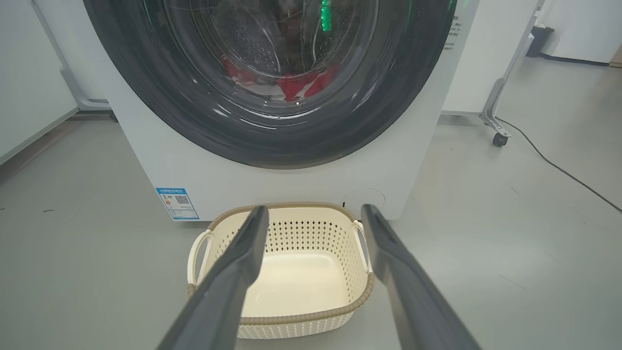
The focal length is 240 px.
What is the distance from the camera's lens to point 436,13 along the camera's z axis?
277 mm

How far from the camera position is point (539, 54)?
224.2 centimetres

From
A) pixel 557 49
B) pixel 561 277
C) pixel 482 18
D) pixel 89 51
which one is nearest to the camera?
pixel 89 51

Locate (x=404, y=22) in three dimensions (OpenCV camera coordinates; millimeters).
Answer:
(118, -187, 293)

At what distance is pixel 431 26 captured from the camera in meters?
0.286

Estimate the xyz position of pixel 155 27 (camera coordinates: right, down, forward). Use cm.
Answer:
(-21.1, -19.7, 31.6)

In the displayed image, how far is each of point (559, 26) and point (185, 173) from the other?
336.9cm

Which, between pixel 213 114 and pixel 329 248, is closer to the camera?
pixel 213 114

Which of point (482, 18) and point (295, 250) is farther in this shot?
point (482, 18)

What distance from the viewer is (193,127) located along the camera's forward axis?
0.365 m

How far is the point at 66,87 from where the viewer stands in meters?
0.822

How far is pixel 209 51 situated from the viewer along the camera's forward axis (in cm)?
37.9

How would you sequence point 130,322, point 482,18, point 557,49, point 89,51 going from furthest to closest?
1. point 557,49
2. point 482,18
3. point 130,322
4. point 89,51

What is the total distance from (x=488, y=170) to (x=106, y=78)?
1.024 meters

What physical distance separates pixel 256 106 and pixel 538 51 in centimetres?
316.0

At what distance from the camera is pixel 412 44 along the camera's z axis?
0.302 meters

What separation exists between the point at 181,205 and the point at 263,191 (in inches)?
7.47

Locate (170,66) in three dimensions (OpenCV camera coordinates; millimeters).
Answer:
(-202, -152, 339)

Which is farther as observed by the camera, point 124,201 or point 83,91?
point 83,91

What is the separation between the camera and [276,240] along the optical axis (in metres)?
0.485

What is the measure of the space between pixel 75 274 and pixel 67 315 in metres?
0.092

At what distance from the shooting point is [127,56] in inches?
12.03

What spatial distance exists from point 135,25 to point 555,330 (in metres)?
0.835
